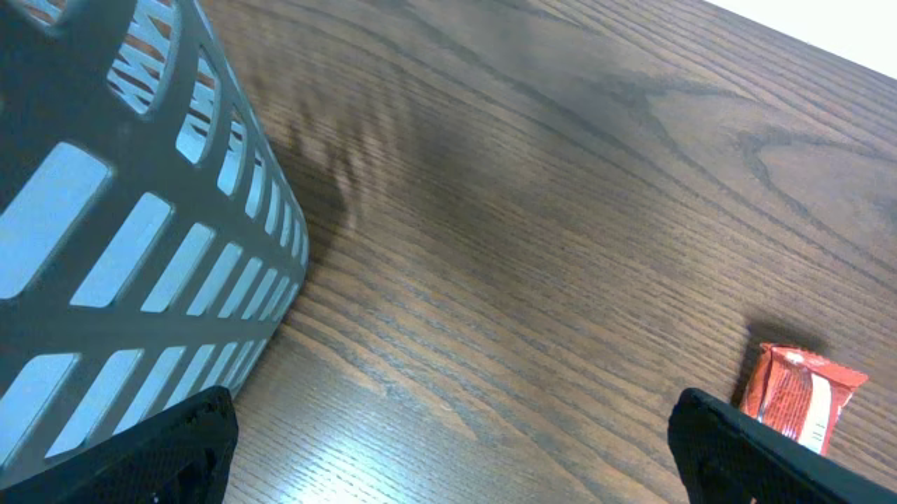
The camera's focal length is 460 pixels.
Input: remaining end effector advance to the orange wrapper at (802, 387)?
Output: roughly 0.117 m
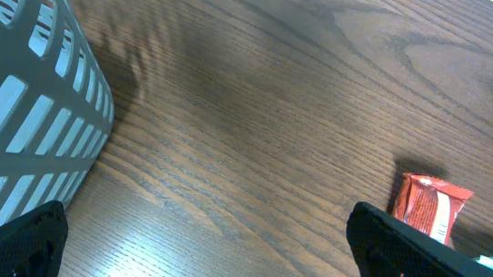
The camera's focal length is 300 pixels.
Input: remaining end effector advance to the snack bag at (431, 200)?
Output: roughly 0.118 m
